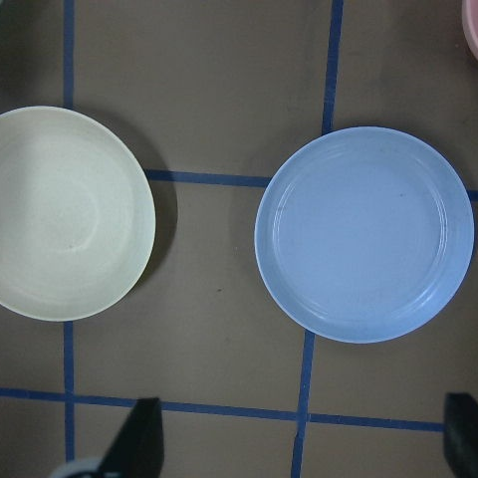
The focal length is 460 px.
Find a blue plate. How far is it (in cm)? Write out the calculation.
Position in the image: (364, 224)
Endpoints: (255, 234), (473, 234)
Apparent size = 473 - 255 = 218 px
True size ~ 20.3 cm
Distance = focal length * true size / apparent size = 460 * 20.3 / 218 = 42.8 cm
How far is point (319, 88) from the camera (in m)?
0.426
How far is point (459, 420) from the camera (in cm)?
13.6
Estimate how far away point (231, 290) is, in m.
0.462
